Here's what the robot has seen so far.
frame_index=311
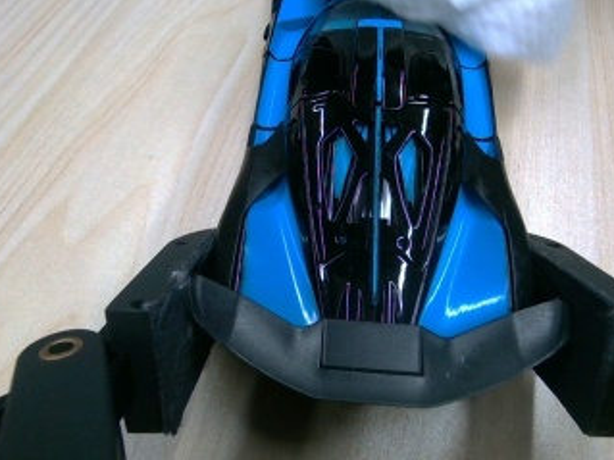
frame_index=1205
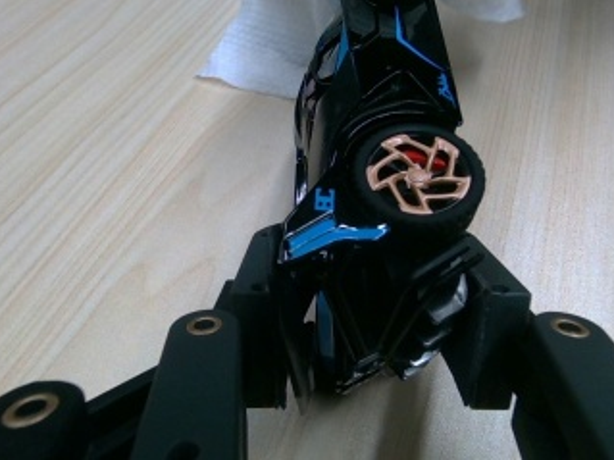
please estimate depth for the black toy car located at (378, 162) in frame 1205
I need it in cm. 7.5
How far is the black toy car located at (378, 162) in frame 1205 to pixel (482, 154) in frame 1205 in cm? 9.8
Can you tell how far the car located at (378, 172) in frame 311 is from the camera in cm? 8.0
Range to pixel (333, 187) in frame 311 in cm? 8.0
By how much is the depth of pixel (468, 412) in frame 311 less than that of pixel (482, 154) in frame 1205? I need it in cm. 6.0
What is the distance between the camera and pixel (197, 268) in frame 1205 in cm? 13.9
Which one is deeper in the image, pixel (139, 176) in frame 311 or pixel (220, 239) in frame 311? pixel (139, 176) in frame 311
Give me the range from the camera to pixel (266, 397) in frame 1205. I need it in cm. 8.0
